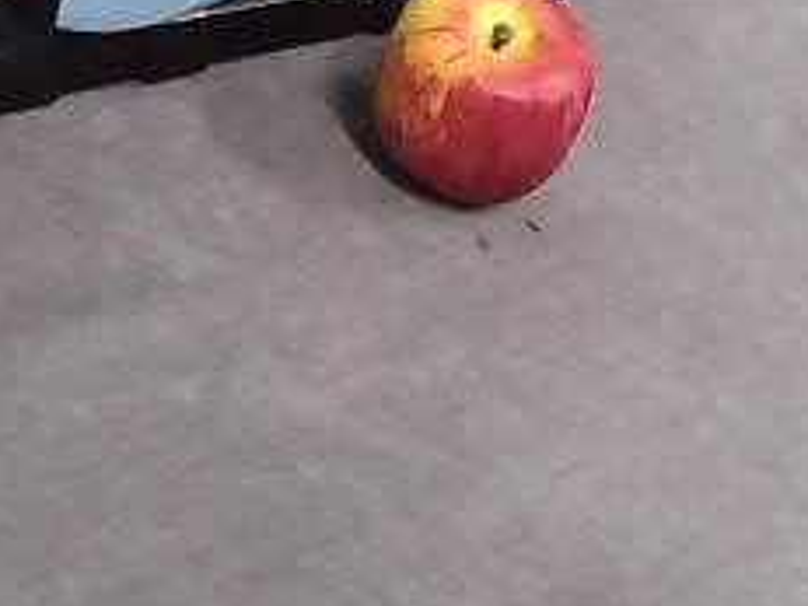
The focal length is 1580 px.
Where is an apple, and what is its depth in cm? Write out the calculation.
Position in the image: (491, 64)
Edges: (386, 47), (579, 130)
Span in pixels = sqrt((579 - 386)^2 + (130 - 47)^2) = 210 px
Actual span ≈ 6.7 cm
Depth = focal length * actual span / span in pixels = 1580 * 6.7 / 210 = 50.4 cm
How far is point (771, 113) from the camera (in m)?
0.653
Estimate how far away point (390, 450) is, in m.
0.463
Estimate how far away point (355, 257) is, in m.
0.508
